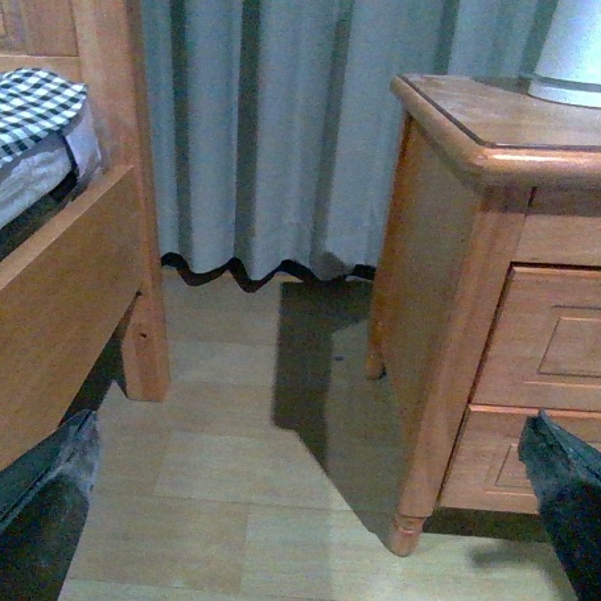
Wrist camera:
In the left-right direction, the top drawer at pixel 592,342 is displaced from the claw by 269 mm right.
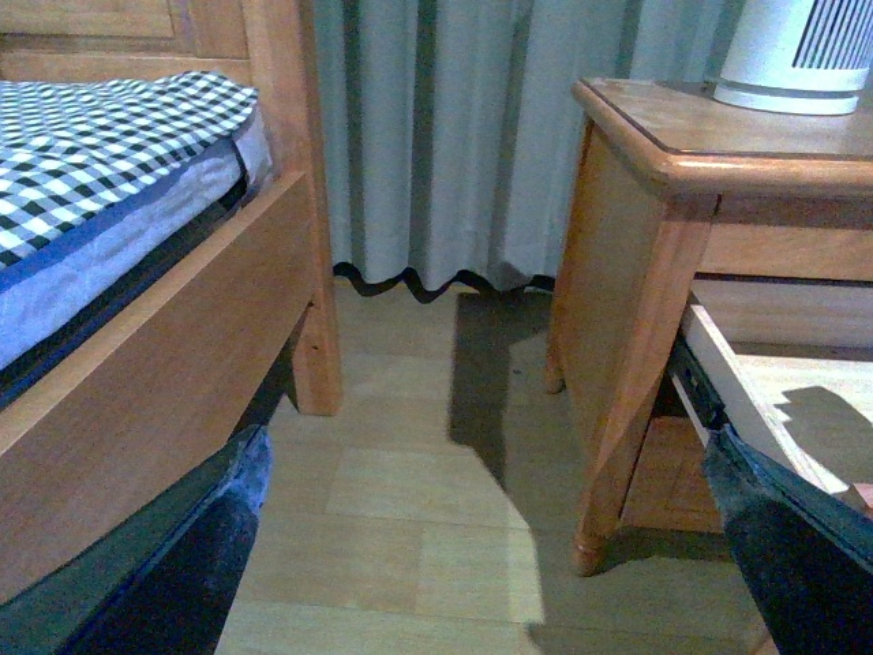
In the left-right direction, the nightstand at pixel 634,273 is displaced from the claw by 156 mm right.
